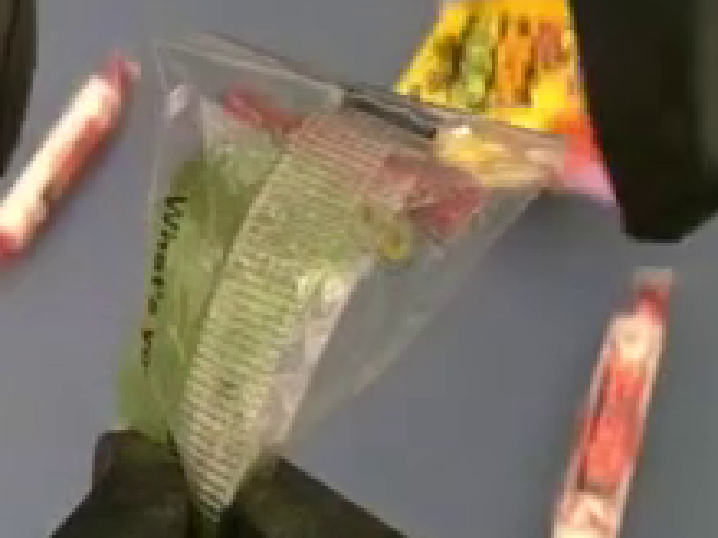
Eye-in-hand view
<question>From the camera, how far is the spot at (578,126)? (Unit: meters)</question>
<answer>About 0.295 meters from the camera.</answer>
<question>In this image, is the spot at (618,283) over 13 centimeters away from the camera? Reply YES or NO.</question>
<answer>YES</answer>
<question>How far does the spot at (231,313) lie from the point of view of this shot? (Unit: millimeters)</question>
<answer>Maybe 100 millimeters.</answer>
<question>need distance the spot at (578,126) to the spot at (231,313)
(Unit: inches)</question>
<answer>Close to 8.2 inches.</answer>
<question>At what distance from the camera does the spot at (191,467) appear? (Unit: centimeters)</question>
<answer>It's about 9.7 centimeters away.</answer>
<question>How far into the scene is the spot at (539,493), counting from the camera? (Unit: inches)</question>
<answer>Close to 10.1 inches.</answer>
